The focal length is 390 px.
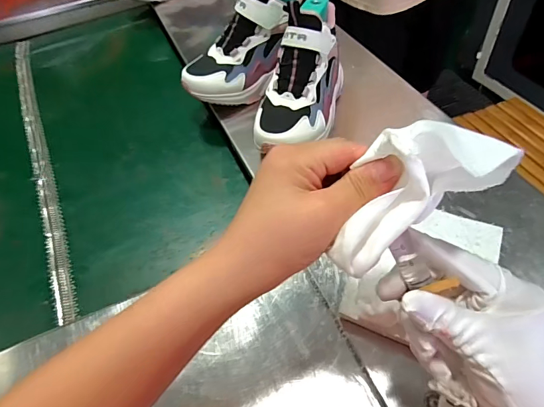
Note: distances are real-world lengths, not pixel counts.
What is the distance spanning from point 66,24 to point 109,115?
15.71 inches

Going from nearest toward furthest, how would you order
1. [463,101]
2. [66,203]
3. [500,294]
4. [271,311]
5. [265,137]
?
[500,294], [271,311], [265,137], [66,203], [463,101]

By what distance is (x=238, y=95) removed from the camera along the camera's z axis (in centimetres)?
58.0

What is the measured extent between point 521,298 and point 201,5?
89.7cm

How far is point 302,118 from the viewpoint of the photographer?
1.598ft

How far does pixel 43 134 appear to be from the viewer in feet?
2.103

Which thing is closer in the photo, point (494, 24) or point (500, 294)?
point (500, 294)

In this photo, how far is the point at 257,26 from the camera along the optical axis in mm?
557

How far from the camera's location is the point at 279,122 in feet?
1.583

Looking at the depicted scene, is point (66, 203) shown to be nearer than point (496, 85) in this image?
Yes

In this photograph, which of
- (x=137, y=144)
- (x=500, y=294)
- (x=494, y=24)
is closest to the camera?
(x=500, y=294)

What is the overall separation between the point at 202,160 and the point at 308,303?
0.915 feet

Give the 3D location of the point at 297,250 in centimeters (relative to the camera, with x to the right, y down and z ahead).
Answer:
(1.5, 2.7, 22.2)

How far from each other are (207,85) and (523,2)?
1.382 meters

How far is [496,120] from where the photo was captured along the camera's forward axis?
3.052ft

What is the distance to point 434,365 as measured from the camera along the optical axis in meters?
0.248

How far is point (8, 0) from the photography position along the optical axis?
106.3 cm

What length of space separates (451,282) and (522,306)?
4.0 cm

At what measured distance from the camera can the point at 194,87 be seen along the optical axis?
0.564 m

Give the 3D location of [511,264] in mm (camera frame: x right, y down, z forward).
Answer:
(249, 64, 399)

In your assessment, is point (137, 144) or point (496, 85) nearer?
point (137, 144)

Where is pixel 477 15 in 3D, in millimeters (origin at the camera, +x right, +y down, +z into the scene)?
(818, -747, 1521)
